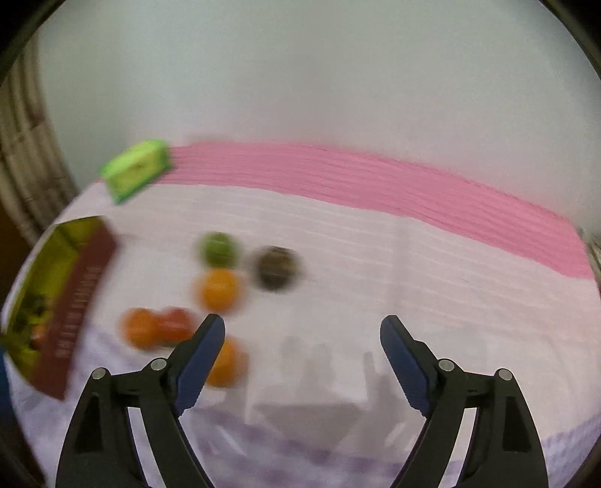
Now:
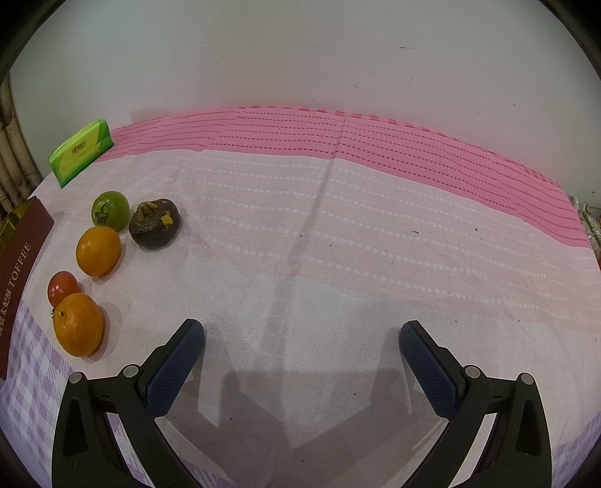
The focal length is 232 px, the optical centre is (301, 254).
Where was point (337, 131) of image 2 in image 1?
[398, 184]
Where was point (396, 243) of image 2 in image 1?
[450, 288]
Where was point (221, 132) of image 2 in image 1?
[297, 175]
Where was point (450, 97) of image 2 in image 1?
[486, 150]
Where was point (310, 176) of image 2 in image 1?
[388, 232]
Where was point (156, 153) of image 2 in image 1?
[237, 189]
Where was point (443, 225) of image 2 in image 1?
[479, 272]
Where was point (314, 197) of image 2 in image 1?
[395, 251]
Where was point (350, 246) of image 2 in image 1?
[423, 291]
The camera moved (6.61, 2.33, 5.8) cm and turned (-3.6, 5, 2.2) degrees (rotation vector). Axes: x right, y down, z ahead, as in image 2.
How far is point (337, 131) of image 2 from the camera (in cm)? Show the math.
Match in image 1: (398, 184)
Lens distortion: too large to triangulate
Depth by eye ≈ 25.0 cm
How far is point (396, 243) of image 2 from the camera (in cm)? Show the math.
Match in image 1: (450, 288)
Lens distortion: too large to triangulate
Depth by eye ≈ 14.8 cm
